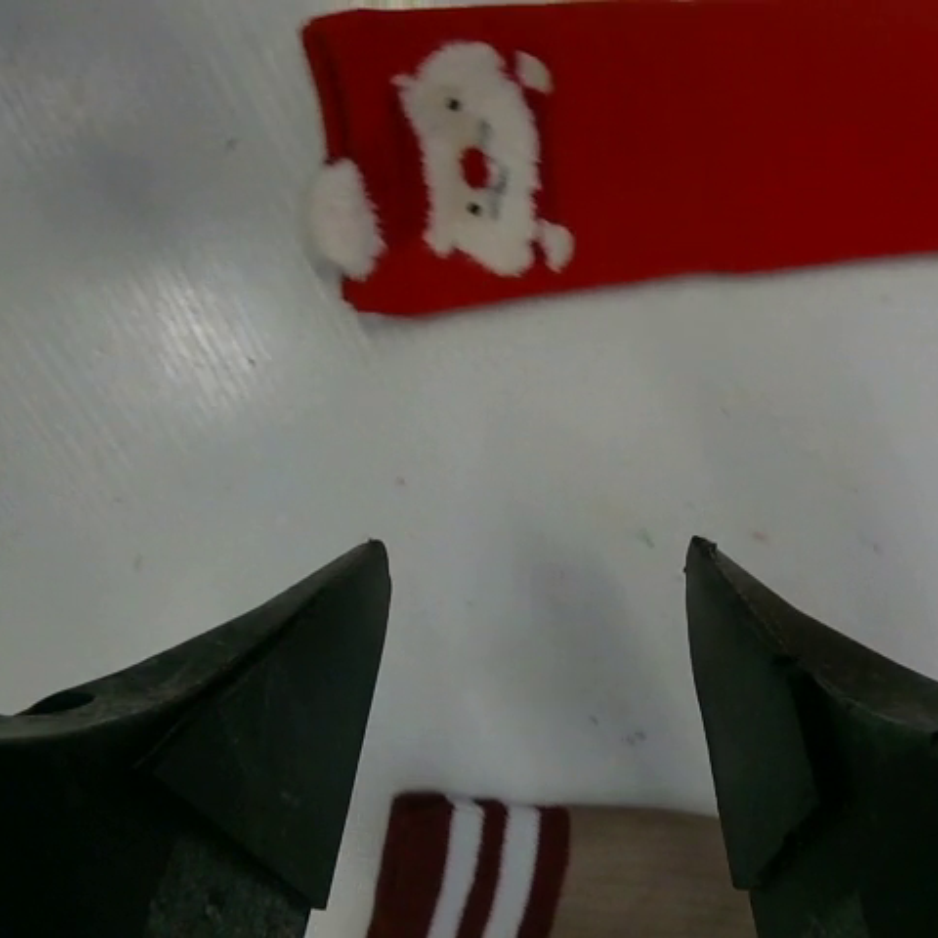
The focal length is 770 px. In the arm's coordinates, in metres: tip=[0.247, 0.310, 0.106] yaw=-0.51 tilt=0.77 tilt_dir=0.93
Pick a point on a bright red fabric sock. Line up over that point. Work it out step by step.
Bright red fabric sock: at (526, 151)
Where the gripper would land: (512, 492)
Error right in the image ≈ 0.005 m
Error up in the image ≈ 0.100 m
Image right, in the arm's axes = (cos(yaw), sin(yaw)) = (cos(-0.51), sin(-0.51)) = (0.873, -0.488)
Image up, in the arm's axes = (-sin(yaw), cos(yaw)) = (0.488, 0.873)
Move = error right × image right + error up × image up = 0.005 × (0.873, -0.488) + 0.100 × (0.488, 0.873) = (0.053, 0.085) m
New position = tip + move = (0.247, 0.310) + (0.053, 0.085) = (0.300, 0.395) m
Length of the move = √(0.053² + 0.085²) = 0.100 m
Lined up before moving (within 0.02 m)? 0.100 ≥ 0.02, so no
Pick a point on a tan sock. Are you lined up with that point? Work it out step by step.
Tan sock: at (469, 868)
Where the gripper would land: (512, 492)
Error right in the image ≈ -0.015 m
Error up in the image ≈ -0.122 m
Image right, in the arm's axes = (cos(yaw), sin(yaw)) = (cos(-0.51), sin(-0.51)) = (0.873, -0.488)
Image up, in the arm's axes = (-sin(yaw), cos(yaw)) = (0.488, 0.873)
Move = error right × image right + error up × image up = -0.015 × (0.873, -0.488) + (-0.122) × (0.488, 0.873) = (-0.073, -0.099) m
New position = tip + move = (0.247, 0.310) + (-0.073, -0.099) = (0.174, 0.211) m
Length of the move = √((-0.073)² + (-0.099)²) = 0.123 m
Lined up (within 0.02 m)? 0.123 ≥ 0.02, so no
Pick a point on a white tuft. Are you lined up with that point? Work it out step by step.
White tuft: at (346, 239)
Where the gripper would land: (512, 492)
Error right in the image ≈ -0.045 m
Error up in the image ≈ 0.074 m
Image right, in the arm's axes = (cos(yaw), sin(yaw)) = (cos(-0.51), sin(-0.51)) = (0.873, -0.488)
Image up, in the arm's axes = (-sin(yaw), cos(yaw)) = (0.488, 0.873)
Move = error right × image right + error up × image up = -0.045 × (0.873, -0.488) + 0.074 × (0.488, 0.873) = (-0.003, 0.087) m
New position = tip + move = (0.247, 0.310) + (-0.003, 0.087) = (0.244, 0.397) m
Length of the move = √((-0.003)² + 0.087²) = 0.087 m
Lined up (within 0.02 m)? 0.087 ≥ 0.02, so no
